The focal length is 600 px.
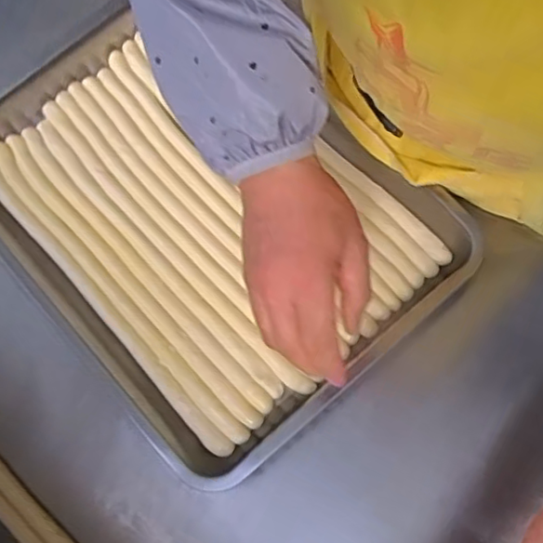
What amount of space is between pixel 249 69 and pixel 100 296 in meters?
0.31

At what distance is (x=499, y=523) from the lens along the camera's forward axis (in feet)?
1.91

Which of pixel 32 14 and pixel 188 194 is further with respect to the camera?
pixel 32 14

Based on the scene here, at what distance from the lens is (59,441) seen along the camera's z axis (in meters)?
0.55

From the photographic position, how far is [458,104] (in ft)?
1.12

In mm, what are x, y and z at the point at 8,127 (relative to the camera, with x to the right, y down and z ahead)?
(-259, -139, 655)

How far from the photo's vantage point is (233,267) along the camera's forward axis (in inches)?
23.74

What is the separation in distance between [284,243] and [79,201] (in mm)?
315

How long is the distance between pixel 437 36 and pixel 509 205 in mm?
273

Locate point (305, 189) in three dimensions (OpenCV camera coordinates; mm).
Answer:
(24, -52, 401)

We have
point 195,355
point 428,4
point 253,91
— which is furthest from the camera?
point 195,355

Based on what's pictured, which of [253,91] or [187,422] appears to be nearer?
[253,91]

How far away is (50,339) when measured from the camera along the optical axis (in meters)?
0.60

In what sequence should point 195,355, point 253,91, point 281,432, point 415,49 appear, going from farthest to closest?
1. point 195,355
2. point 281,432
3. point 253,91
4. point 415,49

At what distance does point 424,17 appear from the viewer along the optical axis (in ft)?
1.00

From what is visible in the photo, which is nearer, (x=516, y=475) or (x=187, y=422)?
(x=187, y=422)

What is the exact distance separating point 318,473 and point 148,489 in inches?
6.07

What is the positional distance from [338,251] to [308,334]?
2.28 inches

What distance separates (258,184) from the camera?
40.8 centimetres

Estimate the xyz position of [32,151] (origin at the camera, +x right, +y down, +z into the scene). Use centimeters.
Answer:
(-23.5, -11.5, 64.5)

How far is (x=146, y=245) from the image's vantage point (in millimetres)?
615

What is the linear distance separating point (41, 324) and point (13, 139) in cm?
18.8

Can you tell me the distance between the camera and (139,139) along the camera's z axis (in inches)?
25.32
